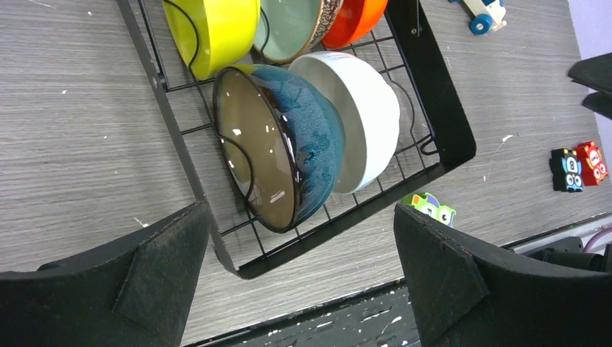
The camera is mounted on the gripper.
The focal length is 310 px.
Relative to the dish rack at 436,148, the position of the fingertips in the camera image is lower.
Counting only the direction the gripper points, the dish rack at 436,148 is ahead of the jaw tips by 17.7 centimeters.
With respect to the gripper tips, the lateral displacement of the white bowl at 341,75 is 2.6 centimeters right.
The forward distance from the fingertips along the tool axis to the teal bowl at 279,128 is 4.9 centimeters.
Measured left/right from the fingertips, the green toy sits 13.9 centimeters right.
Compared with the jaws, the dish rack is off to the right.
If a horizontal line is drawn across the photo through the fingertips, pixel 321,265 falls below it.
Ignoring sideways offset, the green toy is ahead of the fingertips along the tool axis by 12.6 centimeters.
